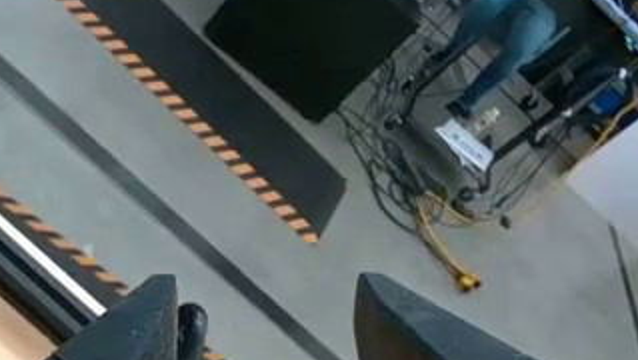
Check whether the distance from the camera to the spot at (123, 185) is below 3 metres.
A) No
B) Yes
B)
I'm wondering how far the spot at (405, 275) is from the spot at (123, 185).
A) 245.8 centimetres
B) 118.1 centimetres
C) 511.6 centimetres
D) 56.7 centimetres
B)
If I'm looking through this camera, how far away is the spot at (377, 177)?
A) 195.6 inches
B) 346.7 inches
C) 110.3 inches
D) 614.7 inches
C)
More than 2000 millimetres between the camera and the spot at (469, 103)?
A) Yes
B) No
A)
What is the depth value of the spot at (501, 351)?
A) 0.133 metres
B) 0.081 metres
B)
